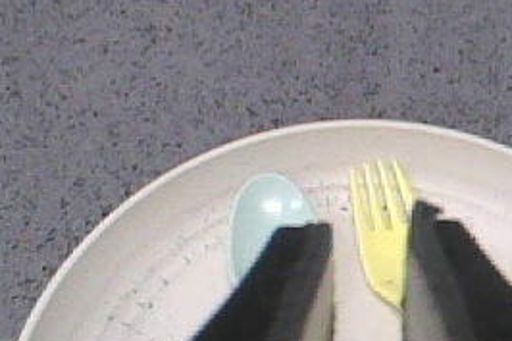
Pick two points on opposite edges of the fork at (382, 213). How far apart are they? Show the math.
Actual size ≈ 4.9 cm
Endpoints: (382, 160), (382, 297)
Size in pixels = 297 - 160 = 137 px
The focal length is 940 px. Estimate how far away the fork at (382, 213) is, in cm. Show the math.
Distance from the camera = focal length * actual size / size in pixels = 940 * 4.9 / 137 = 33.6 cm
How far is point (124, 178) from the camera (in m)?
0.346
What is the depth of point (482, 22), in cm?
41.9
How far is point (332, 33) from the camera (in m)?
0.410
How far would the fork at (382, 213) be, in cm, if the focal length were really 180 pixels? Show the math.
Distance from the camera = focal length * actual size / size in pixels = 180 * 4.9 / 137 = 6.4 cm
